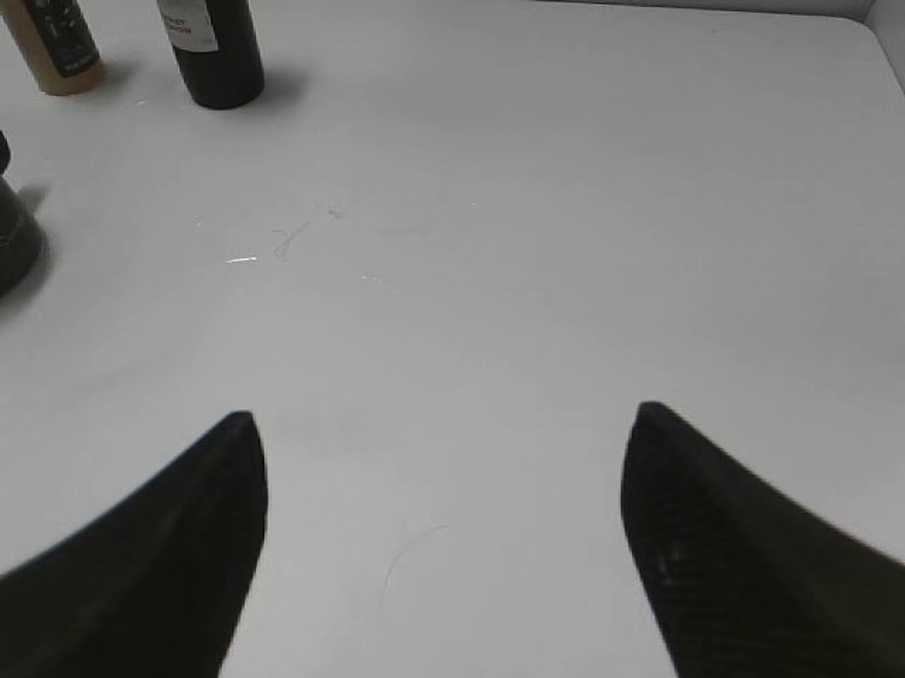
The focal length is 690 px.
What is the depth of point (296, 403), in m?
0.36
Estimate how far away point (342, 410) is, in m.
0.36
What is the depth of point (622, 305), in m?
0.40
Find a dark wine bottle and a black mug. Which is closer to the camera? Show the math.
Dark wine bottle: pixel (212, 31), depth ≈ 48.2 cm
Black mug: pixel (20, 236), depth ≈ 40.9 cm
Comparison: 40.9 < 48.2
Answer: black mug
